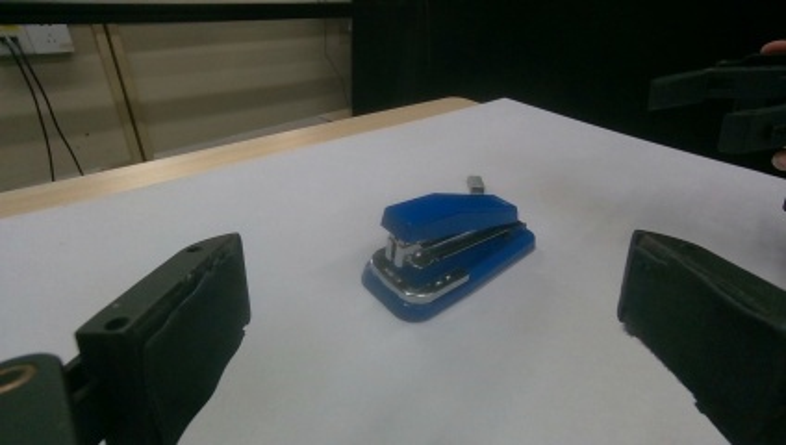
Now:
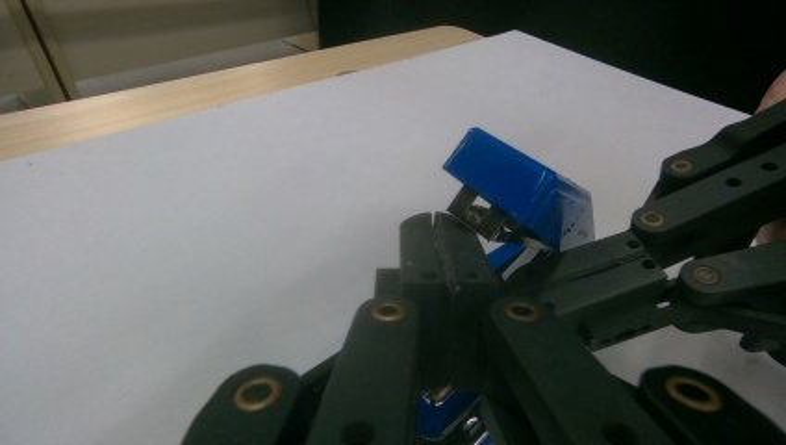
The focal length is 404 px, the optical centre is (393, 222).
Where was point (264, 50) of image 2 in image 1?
[304, 124]
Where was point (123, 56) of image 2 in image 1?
[191, 132]
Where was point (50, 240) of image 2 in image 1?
[205, 216]
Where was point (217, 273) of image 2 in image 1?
[298, 233]
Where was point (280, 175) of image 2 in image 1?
[331, 187]
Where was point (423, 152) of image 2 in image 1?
[425, 175]
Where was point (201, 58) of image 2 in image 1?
[252, 132]
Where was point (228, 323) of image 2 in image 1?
[306, 254]
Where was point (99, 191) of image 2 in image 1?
[225, 194]
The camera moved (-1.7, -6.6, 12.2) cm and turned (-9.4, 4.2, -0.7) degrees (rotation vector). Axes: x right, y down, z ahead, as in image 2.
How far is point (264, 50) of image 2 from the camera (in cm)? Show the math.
In image 1: (304, 124)
Lens distortion: small
Without the rotation = (304, 124) rotated by (9.4, -4.2, 0.7) degrees = (268, 46)
Shift in x = 268 - 264 = 4 px, too small to triangulate
Depth by eye ~ 155.3 cm
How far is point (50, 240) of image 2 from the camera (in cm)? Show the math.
In image 1: (205, 216)
Lens distortion: small
Without the rotation = (205, 216) rotated by (9.4, -4.2, 0.7) degrees = (164, 145)
Shift in x = 164 - 50 = 114 px
Pixels from centre = 164 - 393 = -229 px
Depth = (focal length * move right - pixels from centre * move ahead) / shift = (404 * (-1.7) - (-229) * 12.2) / 114 = (-686.8 - (-2793.8)) / 114 = 2107 / 114 = 18.5 cm
